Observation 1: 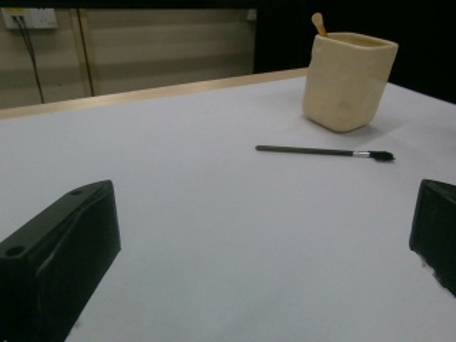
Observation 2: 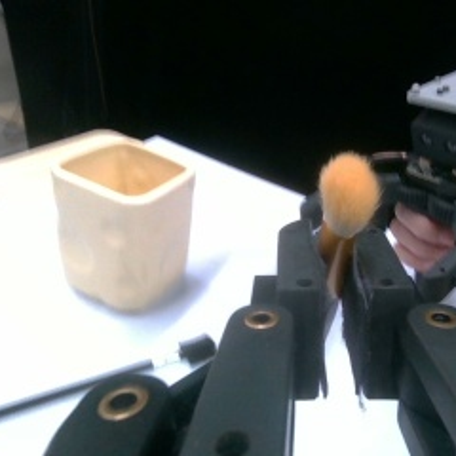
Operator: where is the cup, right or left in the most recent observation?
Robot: left
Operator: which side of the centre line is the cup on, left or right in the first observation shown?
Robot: right
